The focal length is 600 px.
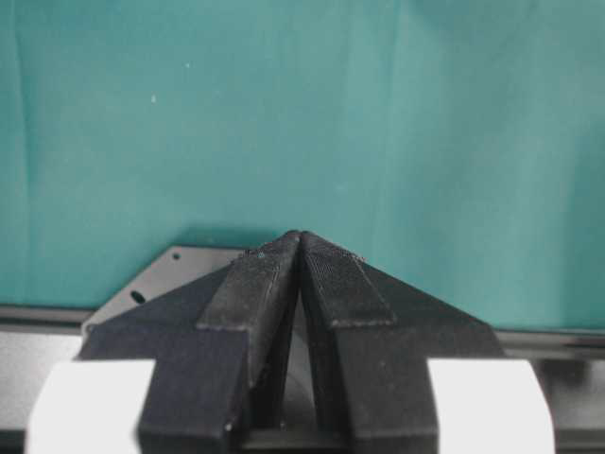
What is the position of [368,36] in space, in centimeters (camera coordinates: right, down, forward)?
(5.0, -12.0, 39.1)

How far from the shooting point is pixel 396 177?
0.41 m

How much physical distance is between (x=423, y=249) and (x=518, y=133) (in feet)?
0.34

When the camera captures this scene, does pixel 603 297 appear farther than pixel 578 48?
Yes

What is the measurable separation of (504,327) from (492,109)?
16.2 cm

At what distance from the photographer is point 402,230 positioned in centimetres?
42.5

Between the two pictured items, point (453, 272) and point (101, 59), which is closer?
point (101, 59)

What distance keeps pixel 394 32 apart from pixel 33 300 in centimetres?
30.8

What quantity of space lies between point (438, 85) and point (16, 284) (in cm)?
32.0

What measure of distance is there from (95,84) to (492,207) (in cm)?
28.2

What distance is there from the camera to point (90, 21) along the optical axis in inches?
14.95

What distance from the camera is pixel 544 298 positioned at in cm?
44.3

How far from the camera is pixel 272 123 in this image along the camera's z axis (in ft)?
1.32

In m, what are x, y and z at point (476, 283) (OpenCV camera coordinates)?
(0.135, 0.045, 0.438)

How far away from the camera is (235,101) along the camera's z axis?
0.40m

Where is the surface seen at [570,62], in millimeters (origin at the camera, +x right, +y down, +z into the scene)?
(187, -107, 402)

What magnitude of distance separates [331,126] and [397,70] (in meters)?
0.06

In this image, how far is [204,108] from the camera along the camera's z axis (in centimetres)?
39.7

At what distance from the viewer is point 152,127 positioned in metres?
0.40

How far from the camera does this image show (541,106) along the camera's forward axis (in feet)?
1.34
